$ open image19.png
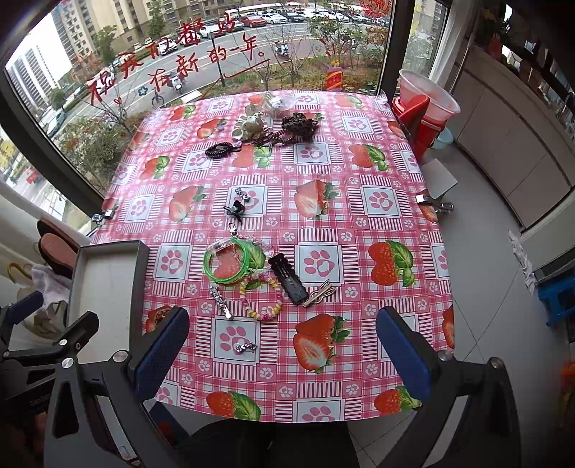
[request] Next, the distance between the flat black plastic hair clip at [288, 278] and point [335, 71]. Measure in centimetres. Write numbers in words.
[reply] one hundred ten centimetres
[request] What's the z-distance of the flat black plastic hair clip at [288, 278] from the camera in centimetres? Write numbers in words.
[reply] thirty-four centimetres
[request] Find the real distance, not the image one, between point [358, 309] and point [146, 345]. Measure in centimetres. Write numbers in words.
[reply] thirty centimetres
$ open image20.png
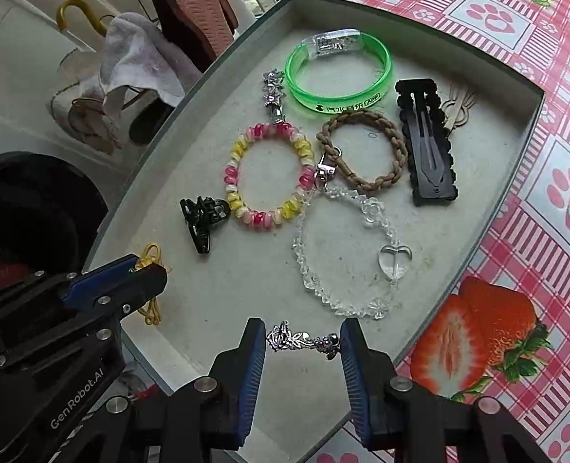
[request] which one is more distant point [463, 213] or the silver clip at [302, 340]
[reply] point [463, 213]
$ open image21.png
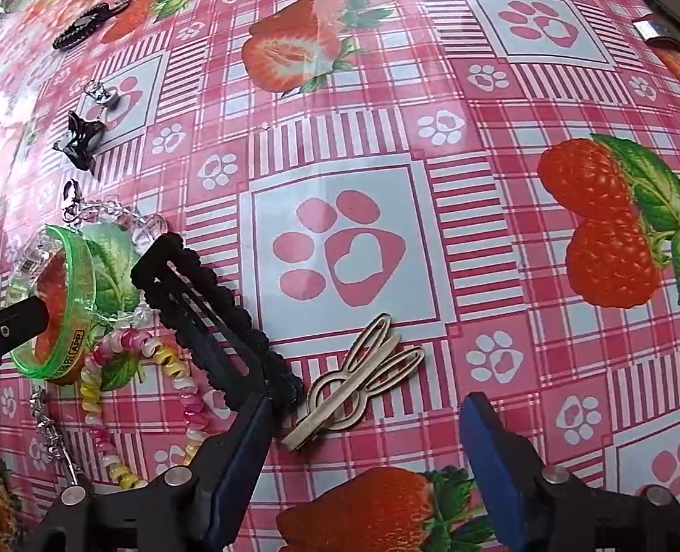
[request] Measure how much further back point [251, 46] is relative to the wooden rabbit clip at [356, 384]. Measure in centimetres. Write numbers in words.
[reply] six centimetres
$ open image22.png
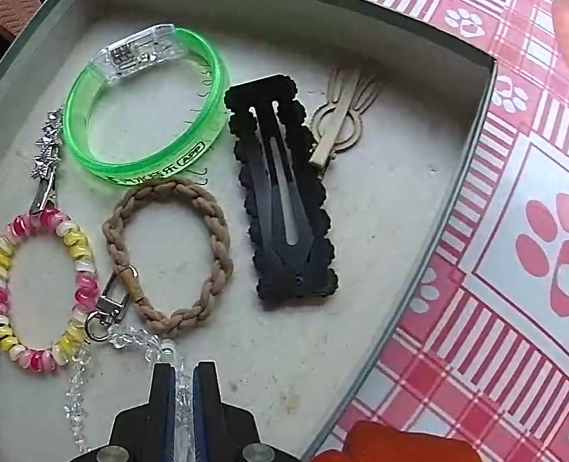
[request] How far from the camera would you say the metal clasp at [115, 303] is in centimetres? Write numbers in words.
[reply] fifteen centimetres
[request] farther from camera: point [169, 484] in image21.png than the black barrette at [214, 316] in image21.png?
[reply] no
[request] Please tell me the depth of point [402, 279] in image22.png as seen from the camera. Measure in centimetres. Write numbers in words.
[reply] fourteen centimetres
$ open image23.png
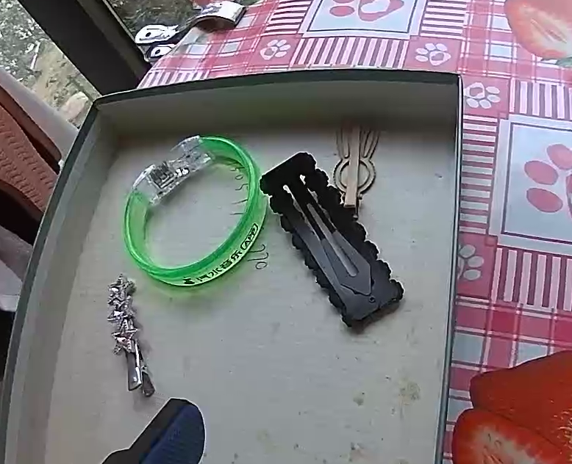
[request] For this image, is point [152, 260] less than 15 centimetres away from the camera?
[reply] no
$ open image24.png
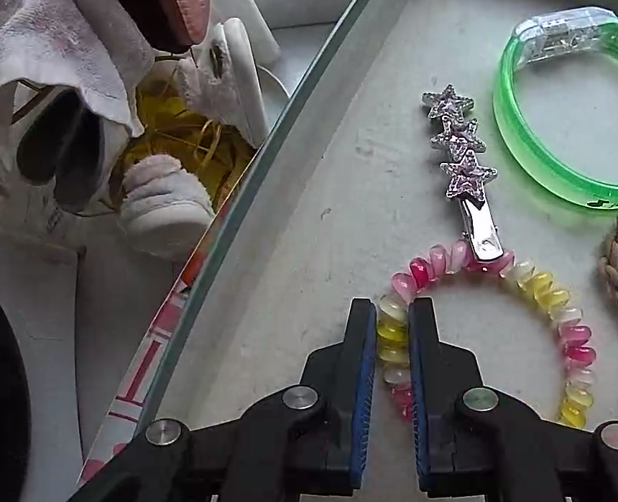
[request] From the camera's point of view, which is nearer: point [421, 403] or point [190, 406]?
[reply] point [421, 403]
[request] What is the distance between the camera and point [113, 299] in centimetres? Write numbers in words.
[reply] seventy-eight centimetres
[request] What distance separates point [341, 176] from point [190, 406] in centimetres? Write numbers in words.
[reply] nine centimetres
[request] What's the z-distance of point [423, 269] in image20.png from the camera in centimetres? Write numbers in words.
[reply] sixteen centimetres
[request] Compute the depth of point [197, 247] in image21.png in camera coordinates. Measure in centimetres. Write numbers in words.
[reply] fifteen centimetres
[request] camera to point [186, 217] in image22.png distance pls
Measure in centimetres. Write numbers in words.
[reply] fifteen centimetres
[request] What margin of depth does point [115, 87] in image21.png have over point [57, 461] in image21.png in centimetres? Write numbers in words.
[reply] six centimetres
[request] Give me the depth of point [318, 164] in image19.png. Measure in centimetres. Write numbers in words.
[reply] forty-three centimetres
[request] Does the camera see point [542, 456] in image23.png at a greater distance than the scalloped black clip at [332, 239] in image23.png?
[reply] no
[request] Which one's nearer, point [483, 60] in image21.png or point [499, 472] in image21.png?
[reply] point [499, 472] in image21.png
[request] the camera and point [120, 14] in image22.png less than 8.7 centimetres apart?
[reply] no
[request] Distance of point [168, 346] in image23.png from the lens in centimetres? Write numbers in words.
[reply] twenty-one centimetres
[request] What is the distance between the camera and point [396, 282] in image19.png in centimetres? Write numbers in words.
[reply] thirty-three centimetres
